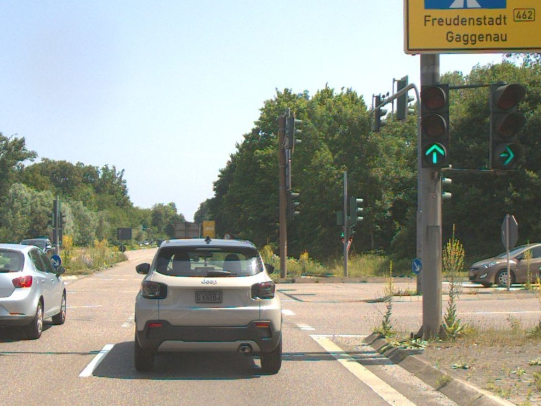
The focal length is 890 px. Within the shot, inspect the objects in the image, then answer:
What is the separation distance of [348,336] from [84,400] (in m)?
6.78

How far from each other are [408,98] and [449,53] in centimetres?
1504

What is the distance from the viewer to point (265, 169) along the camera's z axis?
76.7m

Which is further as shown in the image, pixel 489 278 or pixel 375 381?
pixel 489 278

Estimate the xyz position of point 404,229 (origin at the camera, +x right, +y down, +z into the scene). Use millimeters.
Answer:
(8375, 1591, 55973)

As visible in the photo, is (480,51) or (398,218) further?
(398,218)

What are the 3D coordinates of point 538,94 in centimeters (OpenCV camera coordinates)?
(1537, -594, 5227)

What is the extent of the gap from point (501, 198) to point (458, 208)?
8.35 ft

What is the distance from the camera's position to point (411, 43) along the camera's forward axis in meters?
12.8

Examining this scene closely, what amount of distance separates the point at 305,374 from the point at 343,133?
51.6m

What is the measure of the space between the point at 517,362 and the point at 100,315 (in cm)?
1008

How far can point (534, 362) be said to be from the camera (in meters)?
10.4

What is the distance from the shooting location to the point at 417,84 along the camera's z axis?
24732 millimetres

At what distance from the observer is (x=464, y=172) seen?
2070 inches

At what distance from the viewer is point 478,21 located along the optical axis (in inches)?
504

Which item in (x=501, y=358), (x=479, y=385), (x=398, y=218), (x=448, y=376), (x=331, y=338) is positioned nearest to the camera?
(x=479, y=385)

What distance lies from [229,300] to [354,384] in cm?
163

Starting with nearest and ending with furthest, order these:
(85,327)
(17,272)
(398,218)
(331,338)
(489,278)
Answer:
(17,272), (331,338), (85,327), (489,278), (398,218)

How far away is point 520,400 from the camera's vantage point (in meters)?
8.07

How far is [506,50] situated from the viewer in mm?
12850

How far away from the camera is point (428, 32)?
1276cm

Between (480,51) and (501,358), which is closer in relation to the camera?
(501,358)

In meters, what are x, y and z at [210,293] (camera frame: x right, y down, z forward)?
(-0.67, 0.96, 9.84)
